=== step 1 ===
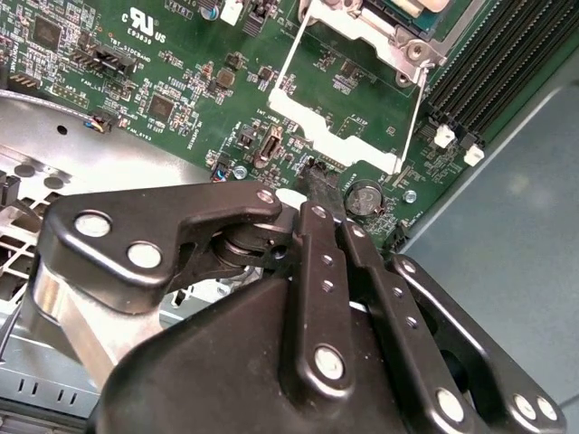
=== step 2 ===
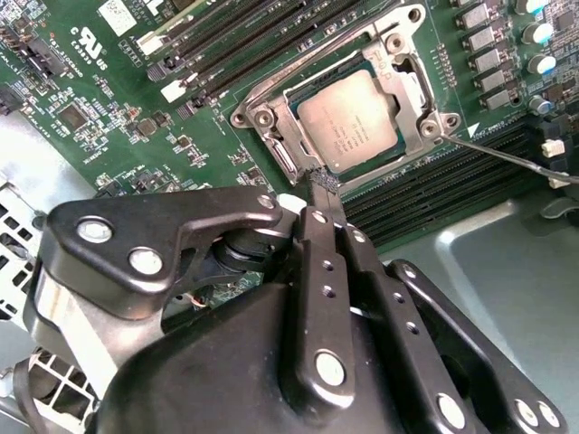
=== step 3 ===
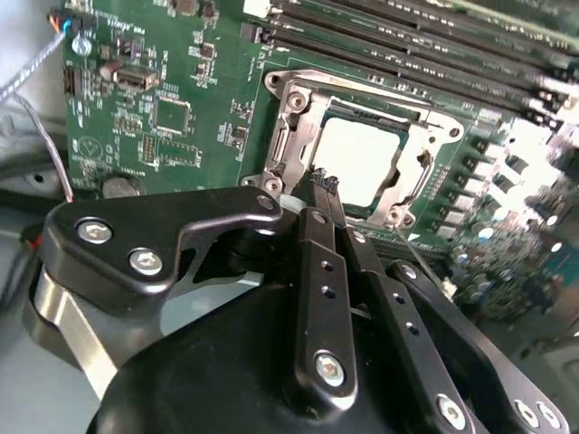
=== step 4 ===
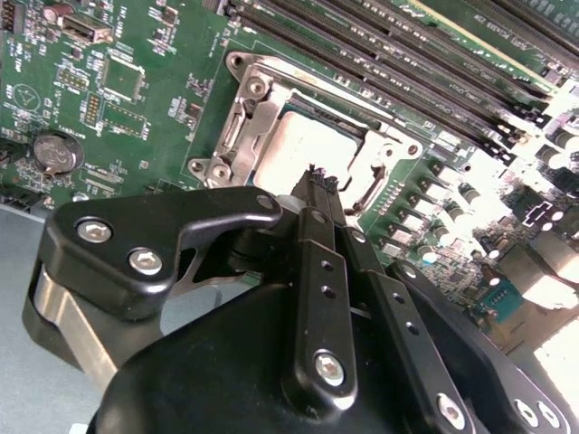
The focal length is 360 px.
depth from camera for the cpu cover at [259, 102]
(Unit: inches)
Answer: It's about 6.4 in away.
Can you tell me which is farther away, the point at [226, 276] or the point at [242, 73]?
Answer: The point at [242, 73], it's more distant.
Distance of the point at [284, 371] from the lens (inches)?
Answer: About 2.6 in from the camera.
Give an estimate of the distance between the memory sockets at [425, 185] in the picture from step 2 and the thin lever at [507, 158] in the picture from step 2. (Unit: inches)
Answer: Around 2.0 in, point to point.
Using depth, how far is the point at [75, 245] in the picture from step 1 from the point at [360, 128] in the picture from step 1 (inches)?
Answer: Around 6.2 in.
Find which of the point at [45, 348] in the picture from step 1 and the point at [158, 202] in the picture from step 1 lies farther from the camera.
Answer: Probably the point at [45, 348] in the picture from step 1.
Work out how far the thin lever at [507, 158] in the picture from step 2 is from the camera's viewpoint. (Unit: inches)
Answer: The depth is 6.1 in.
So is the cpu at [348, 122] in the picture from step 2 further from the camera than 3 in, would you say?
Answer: yes
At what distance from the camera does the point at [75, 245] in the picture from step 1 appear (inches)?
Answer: I'd estimate 2.5 in.
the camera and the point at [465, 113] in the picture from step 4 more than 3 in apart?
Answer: yes
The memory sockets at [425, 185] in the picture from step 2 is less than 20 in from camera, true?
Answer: yes
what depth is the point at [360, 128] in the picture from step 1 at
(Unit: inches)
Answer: Approximately 7.5 in.
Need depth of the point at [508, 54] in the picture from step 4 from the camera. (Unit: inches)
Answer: Looks like 6.1 in.
